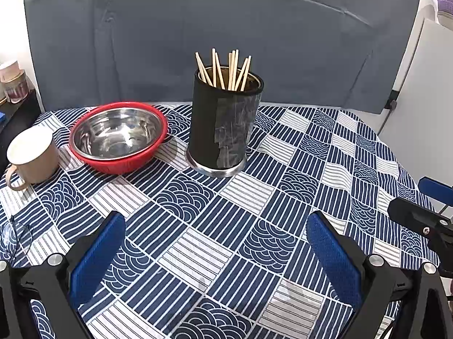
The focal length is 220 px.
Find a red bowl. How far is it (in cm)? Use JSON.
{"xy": [123, 164], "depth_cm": 31.9}
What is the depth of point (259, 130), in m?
0.514
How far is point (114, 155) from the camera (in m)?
0.382
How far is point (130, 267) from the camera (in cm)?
24.6
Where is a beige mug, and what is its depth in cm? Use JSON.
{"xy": [32, 153], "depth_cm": 27.8}
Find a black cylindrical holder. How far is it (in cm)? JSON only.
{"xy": [222, 115], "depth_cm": 31.5}
